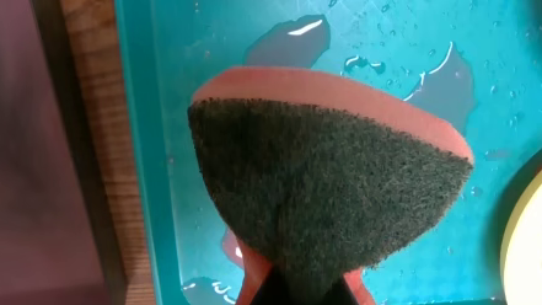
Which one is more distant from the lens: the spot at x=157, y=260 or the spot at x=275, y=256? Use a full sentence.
Of the two, the spot at x=157, y=260 and the spot at x=275, y=256, the farther is the spot at x=157, y=260.

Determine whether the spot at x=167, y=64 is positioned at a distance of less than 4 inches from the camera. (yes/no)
no

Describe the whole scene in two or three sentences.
A sponge with a dark scouring side and a pinkish-red side is pinched at the bottom of the view by a dark gripper. Beneath it is a blue-green tray with puddles and drops of liquid on it. A strip of wood and a dark reddish-brown object are on the left, and part of a pale rounded object shows at the right edge.

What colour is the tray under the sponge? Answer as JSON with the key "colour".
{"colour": "turquoise"}

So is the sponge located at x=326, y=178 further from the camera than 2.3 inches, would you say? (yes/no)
yes

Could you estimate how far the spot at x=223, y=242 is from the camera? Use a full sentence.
The spot at x=223, y=242 has a depth from the camera of 10.6 inches.

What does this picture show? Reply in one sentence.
A gripper is squeezing a two-layered sponge above a wet tray.

